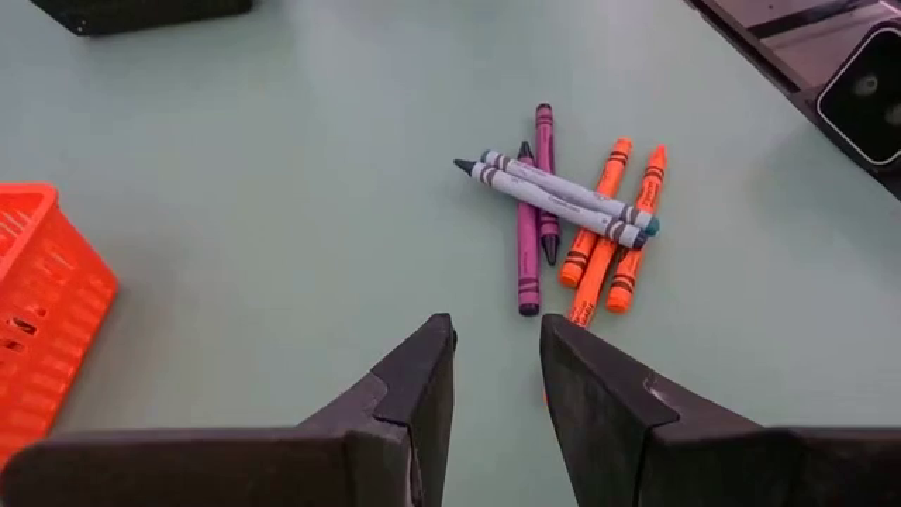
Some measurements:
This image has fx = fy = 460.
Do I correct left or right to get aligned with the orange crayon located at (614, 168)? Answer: right
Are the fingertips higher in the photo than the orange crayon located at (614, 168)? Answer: no
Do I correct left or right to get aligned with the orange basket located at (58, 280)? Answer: left
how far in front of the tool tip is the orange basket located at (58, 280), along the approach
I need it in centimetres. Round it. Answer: 6 centimetres
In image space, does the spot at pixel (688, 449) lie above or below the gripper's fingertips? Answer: below
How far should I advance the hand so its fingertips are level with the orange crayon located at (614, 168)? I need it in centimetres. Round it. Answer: 11 centimetres
